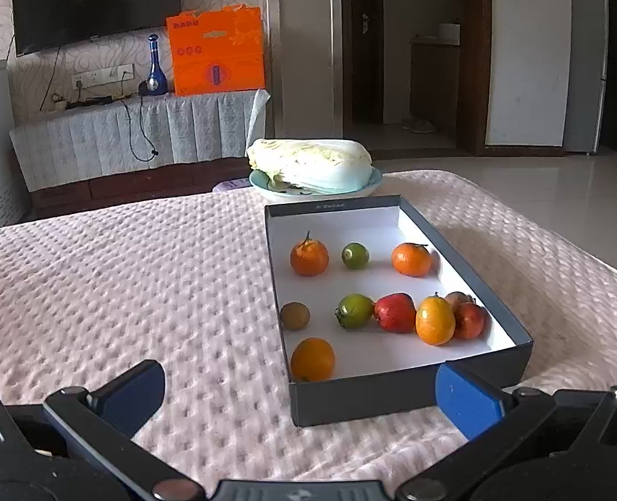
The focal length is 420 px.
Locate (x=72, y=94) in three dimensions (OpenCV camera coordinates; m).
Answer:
(-1.277, -0.867, 1.932)

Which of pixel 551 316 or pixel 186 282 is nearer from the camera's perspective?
pixel 551 316

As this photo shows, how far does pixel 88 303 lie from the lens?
1.339ft

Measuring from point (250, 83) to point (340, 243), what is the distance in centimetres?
151.4

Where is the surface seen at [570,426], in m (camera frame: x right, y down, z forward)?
(0.060, 0.040, 0.077)

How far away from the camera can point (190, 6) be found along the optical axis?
1.900 m

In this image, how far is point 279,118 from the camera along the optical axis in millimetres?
2287

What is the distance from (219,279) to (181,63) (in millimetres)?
1575

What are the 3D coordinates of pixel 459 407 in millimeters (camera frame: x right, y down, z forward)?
(47, 48, 119)

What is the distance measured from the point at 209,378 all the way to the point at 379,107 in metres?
3.611

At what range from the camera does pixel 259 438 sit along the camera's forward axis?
26.1 centimetres

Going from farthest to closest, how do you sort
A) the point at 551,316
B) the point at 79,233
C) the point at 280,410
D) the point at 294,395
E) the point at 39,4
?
1. the point at 39,4
2. the point at 79,233
3. the point at 551,316
4. the point at 280,410
5. the point at 294,395

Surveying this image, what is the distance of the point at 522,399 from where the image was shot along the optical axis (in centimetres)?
9.2

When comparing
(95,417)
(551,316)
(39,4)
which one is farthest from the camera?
(39,4)

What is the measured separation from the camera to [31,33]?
164.8cm

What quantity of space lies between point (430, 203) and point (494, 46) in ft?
7.835

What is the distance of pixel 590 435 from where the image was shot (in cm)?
6.3

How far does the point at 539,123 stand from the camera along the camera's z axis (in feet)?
8.914

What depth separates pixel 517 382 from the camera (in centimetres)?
27.9

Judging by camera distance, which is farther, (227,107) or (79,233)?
(227,107)

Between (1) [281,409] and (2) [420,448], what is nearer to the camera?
(2) [420,448]

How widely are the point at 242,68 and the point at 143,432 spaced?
1.761m

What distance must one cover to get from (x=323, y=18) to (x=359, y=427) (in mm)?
2293
